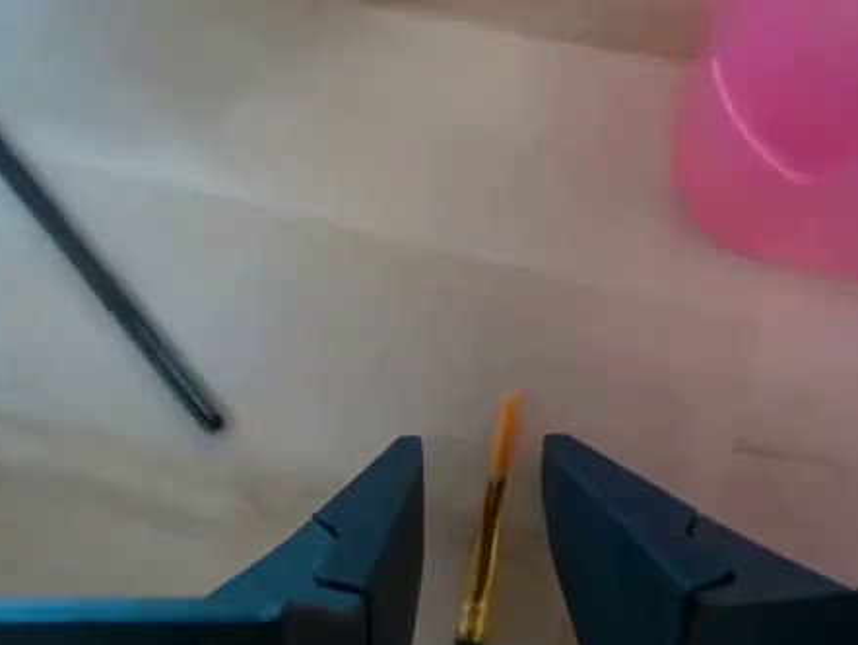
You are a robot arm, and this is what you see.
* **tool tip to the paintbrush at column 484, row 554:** 2 cm
